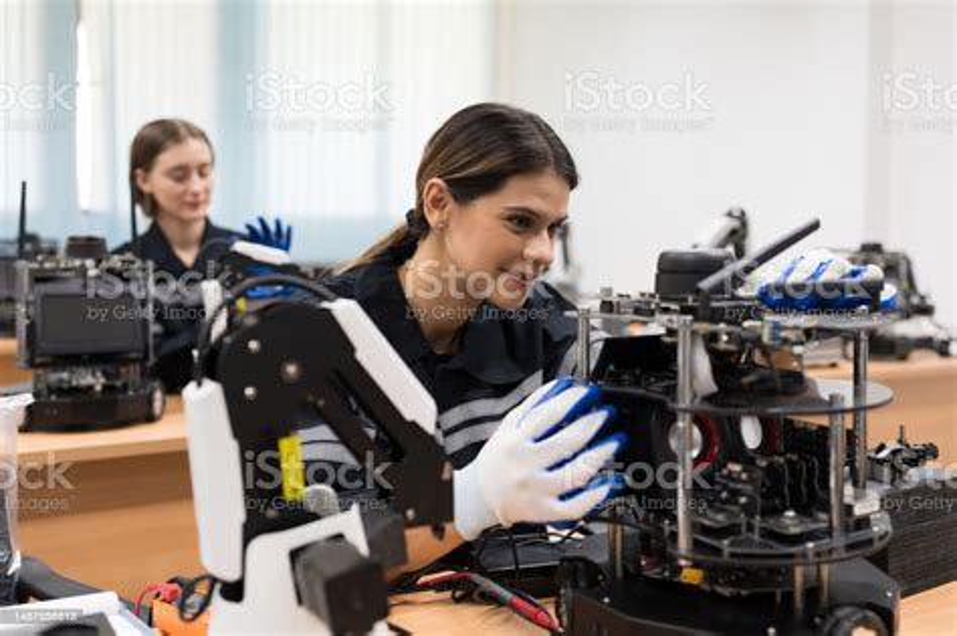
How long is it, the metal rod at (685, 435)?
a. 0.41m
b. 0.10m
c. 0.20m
c. 0.20m

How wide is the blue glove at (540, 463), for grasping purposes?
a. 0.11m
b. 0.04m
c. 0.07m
a. 0.11m

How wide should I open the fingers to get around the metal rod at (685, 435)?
0.01m

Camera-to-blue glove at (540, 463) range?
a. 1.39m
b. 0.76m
a. 1.39m

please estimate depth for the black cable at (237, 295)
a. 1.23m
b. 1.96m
a. 1.23m

